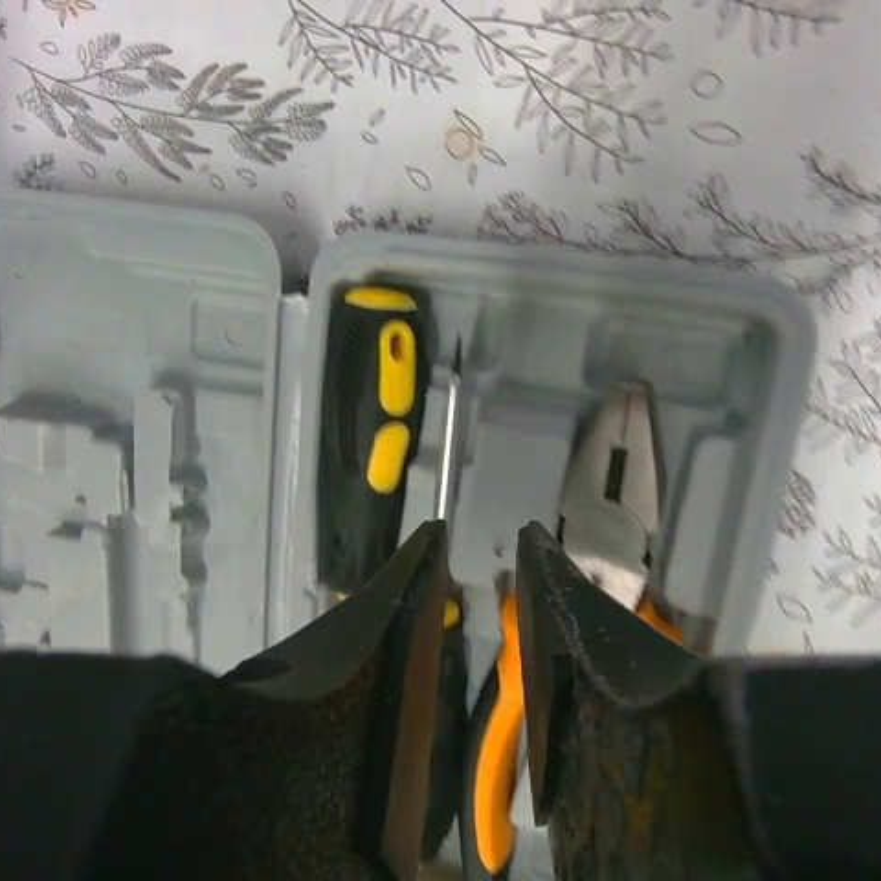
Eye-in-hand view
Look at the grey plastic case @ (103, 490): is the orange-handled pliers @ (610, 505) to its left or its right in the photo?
Right
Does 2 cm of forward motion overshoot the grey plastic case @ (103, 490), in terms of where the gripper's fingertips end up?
No
